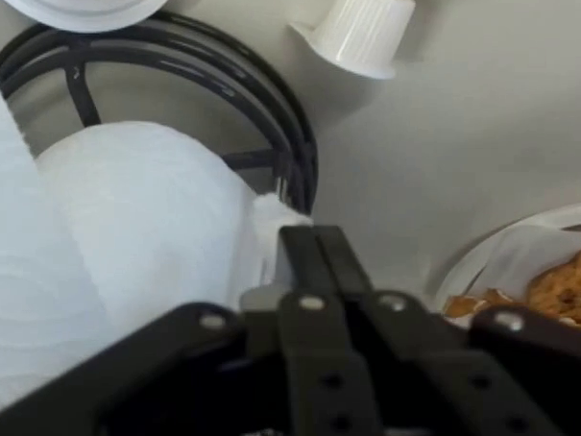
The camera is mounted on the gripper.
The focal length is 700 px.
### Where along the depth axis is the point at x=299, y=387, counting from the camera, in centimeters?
9.9 centimeters

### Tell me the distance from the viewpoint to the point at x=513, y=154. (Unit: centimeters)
31.9 centimeters

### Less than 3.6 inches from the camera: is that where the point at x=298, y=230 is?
No

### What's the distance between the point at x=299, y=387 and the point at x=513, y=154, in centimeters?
24.4 centimeters

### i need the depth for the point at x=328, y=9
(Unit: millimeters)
280 millimeters

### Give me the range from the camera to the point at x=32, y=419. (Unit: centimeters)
9.3 centimeters

